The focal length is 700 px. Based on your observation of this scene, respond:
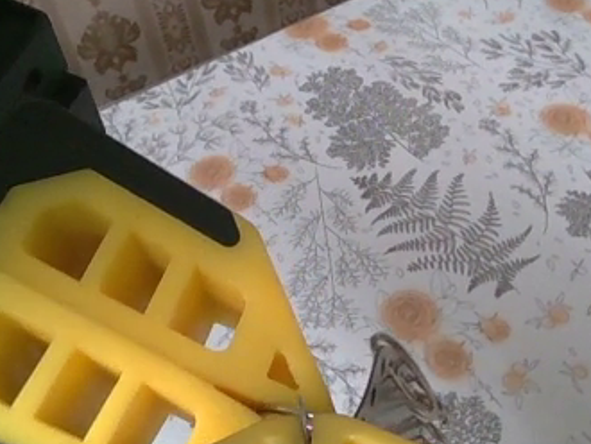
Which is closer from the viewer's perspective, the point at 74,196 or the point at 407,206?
the point at 74,196

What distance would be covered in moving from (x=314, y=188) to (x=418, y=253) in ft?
0.346

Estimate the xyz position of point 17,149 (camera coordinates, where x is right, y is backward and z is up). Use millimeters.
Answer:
(-41, -102, 11)

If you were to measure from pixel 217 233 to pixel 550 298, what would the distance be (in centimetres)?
42.0

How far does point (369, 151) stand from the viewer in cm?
59.5

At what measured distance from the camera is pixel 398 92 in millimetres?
640

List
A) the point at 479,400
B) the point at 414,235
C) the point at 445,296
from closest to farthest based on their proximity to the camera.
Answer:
the point at 479,400 < the point at 445,296 < the point at 414,235

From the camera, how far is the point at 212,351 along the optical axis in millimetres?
106

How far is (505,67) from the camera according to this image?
0.645 metres

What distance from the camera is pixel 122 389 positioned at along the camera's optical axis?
10.0cm

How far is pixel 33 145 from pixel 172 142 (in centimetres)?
53.7

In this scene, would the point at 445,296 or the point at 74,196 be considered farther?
the point at 445,296

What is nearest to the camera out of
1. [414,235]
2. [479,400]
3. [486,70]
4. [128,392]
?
[128,392]

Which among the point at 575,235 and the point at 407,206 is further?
the point at 407,206

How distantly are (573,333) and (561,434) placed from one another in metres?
0.071

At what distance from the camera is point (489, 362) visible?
0.457 meters

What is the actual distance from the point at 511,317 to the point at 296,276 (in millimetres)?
154

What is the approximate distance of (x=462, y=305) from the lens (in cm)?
48.6

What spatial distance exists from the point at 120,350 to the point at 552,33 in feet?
2.184

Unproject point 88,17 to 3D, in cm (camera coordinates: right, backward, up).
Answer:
(-20.6, -68.6, 20.4)

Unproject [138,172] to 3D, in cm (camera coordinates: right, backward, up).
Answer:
(-2.4, -10.8, 0.8)

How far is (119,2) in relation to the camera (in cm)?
69.5

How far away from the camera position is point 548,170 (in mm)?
557
